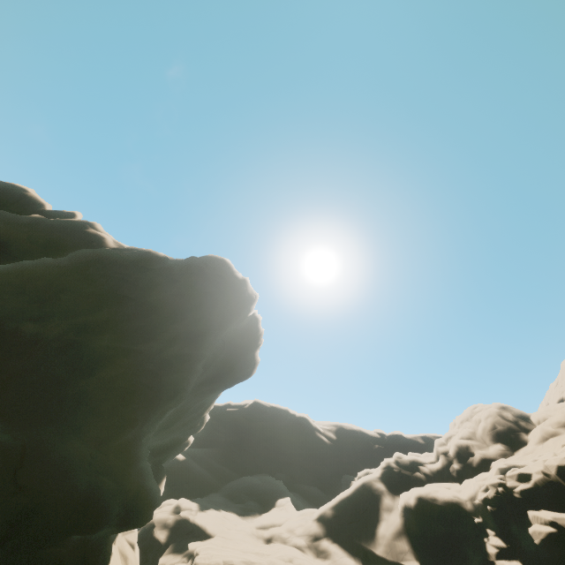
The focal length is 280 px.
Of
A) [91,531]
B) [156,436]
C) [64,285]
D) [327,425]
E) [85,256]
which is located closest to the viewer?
[91,531]

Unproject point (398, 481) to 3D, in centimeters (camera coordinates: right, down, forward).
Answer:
(1228, 2106, 2989)

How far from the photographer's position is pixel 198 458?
132 ft

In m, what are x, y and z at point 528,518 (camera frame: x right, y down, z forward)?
(14.73, 14.15, 16.92)

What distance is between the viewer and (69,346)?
14383 millimetres

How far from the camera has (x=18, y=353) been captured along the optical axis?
13.2 m

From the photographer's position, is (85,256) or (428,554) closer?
(85,256)

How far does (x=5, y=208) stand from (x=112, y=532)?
30661mm

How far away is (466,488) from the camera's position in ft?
75.3

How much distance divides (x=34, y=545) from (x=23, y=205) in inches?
1223

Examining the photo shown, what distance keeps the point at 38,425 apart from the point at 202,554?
16.2m

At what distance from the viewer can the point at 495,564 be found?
17.3 metres

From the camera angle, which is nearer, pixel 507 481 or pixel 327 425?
pixel 507 481

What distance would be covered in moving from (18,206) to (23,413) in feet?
84.5

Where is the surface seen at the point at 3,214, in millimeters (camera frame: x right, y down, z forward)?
(-22841, -5593, 23094)

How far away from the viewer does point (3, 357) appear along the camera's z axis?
1292cm

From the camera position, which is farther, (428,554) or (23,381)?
(428,554)

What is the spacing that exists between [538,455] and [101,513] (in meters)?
26.6

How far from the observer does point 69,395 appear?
1368cm

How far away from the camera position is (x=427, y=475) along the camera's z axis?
29.6 m

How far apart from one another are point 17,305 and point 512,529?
1254 inches

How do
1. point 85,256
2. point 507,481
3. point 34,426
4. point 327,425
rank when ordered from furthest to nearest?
1. point 327,425
2. point 507,481
3. point 85,256
4. point 34,426

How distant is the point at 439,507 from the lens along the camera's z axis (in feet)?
74.0
